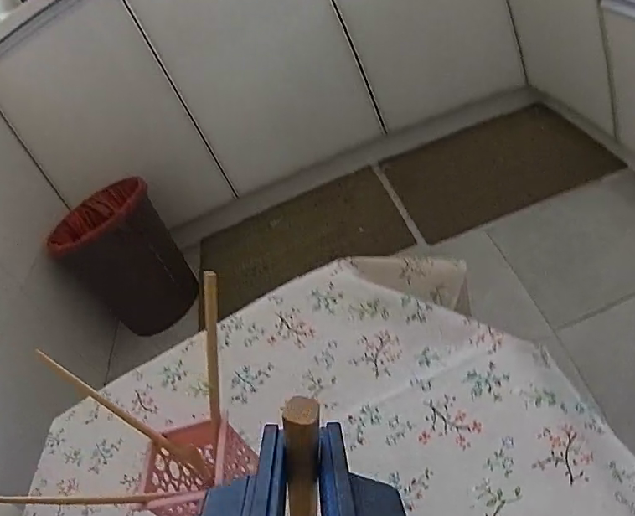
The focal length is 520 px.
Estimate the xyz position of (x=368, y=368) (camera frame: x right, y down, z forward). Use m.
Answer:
(0.050, 0.108, 0.498)

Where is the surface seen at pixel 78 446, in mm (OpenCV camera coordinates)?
(-299, 228, 563)

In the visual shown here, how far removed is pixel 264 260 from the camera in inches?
46.86

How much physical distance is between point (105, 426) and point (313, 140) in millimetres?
867

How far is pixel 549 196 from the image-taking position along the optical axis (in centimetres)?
98.8

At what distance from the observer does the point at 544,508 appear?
12.70 inches

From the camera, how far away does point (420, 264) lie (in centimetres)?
65.2

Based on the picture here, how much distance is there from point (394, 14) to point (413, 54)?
0.110 m

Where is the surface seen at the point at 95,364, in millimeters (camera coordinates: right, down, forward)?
(-504, 233, 1075)

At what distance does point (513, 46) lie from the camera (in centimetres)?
114.9

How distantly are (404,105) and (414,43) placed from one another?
16.1cm

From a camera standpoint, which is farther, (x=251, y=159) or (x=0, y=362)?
(x=251, y=159)

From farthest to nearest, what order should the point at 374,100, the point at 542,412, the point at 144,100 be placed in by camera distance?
the point at 374,100, the point at 144,100, the point at 542,412

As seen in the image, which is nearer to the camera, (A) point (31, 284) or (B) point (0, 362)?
(B) point (0, 362)

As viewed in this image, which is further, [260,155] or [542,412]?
[260,155]

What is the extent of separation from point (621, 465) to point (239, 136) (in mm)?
1063

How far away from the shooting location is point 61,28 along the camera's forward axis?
37.99 inches

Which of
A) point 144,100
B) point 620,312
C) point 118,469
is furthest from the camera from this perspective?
point 144,100

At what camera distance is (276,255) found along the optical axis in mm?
1187

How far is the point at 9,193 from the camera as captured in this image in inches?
39.03

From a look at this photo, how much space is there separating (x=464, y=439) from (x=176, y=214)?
1058 millimetres

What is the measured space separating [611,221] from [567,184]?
15.3cm

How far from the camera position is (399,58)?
44.95 inches
